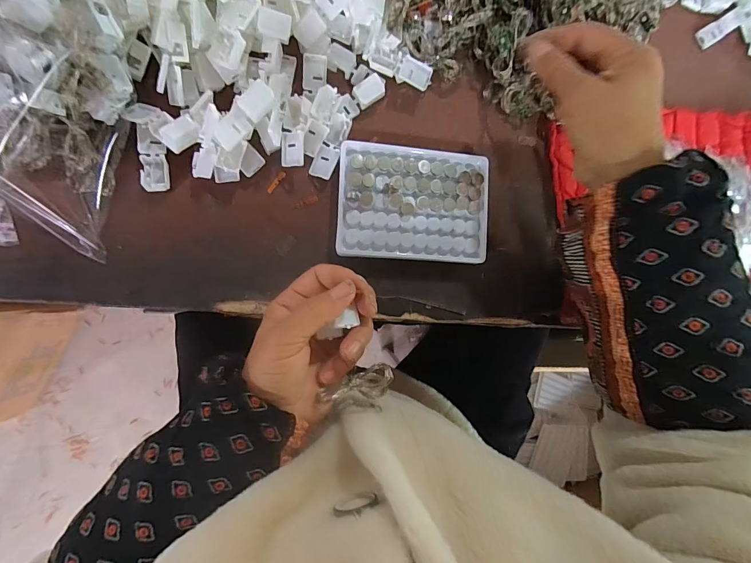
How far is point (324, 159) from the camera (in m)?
0.314
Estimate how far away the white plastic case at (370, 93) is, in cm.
32.1
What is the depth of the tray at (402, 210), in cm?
32.0
